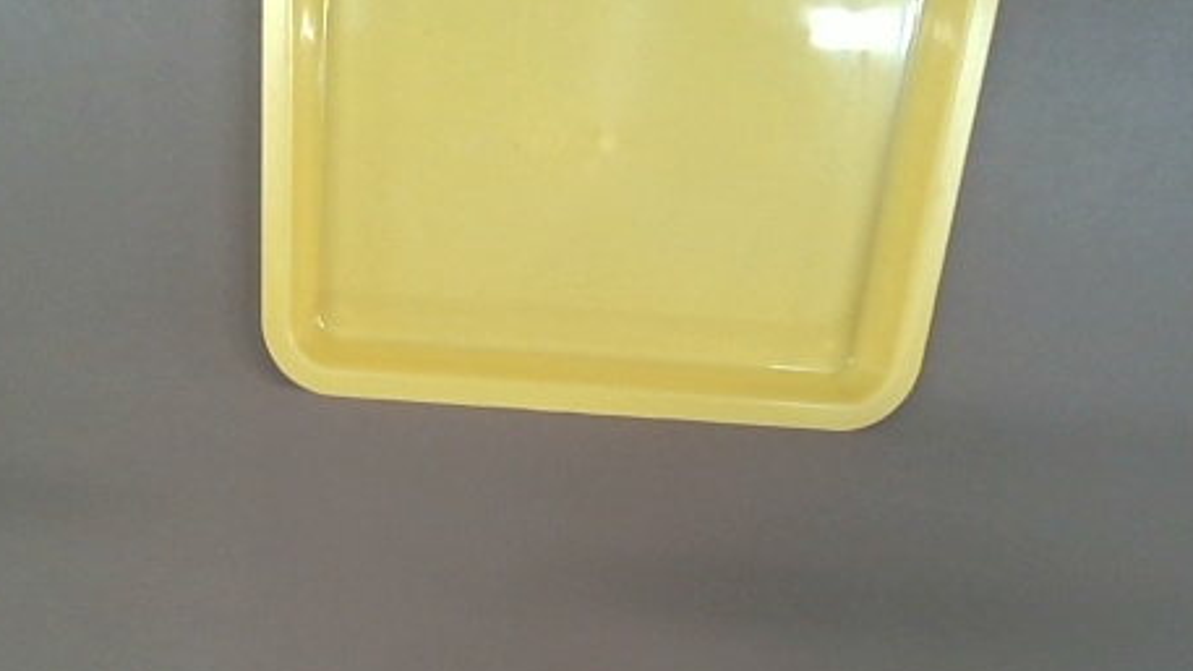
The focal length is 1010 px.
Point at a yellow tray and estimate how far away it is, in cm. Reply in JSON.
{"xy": [583, 385], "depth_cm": 51.6}
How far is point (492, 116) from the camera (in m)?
0.50
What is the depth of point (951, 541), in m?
0.57
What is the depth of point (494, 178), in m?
0.51
